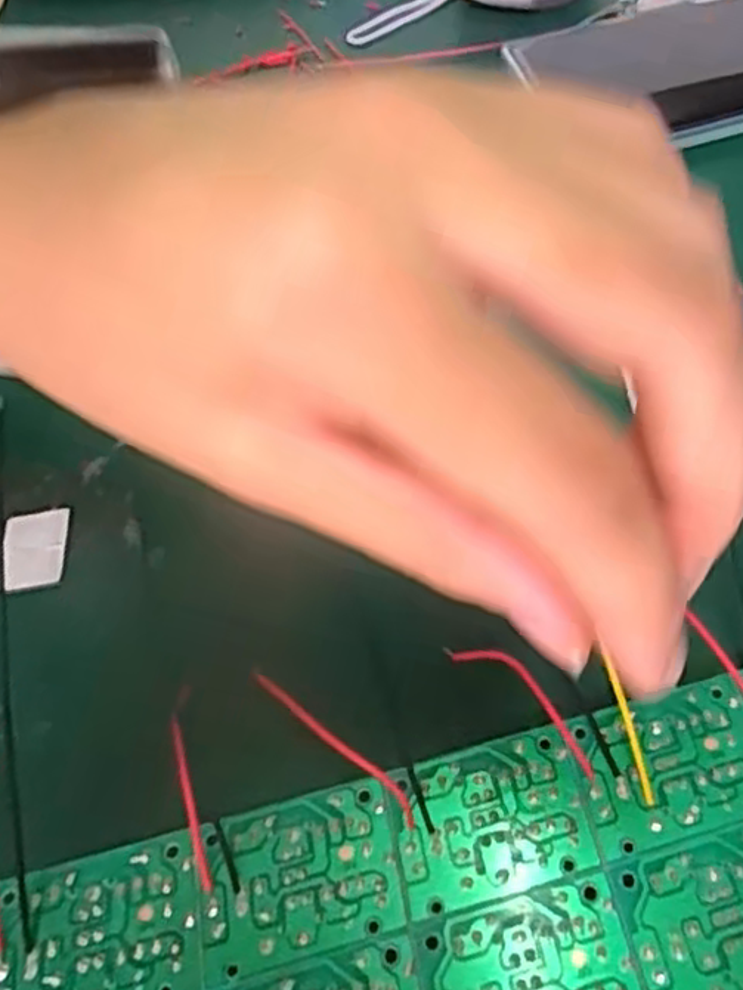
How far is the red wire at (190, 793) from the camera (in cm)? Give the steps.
Opposite edges: (177, 697), (203, 893)
Real size ~ 3.6 cm
Apparent size = sqrt((203 - 177)**2 + (893 - 697)**2) = 198 px
Focal length ~ 870 px
Depth = focal length * real size / apparent size = 870 * 3.6 / 198 = 15.8 cm
